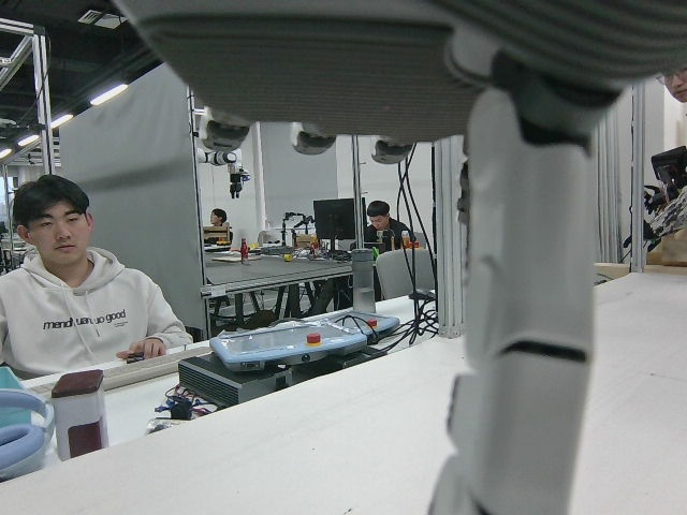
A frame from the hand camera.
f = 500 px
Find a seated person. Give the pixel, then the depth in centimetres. column 76, row 299, 144.6 centimetres
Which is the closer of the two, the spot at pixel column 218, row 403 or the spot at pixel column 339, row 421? the spot at pixel column 339, row 421
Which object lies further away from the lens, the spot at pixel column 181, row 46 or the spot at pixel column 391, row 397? the spot at pixel column 391, row 397
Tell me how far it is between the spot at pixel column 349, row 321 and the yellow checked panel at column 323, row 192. yellow checked panel not visible
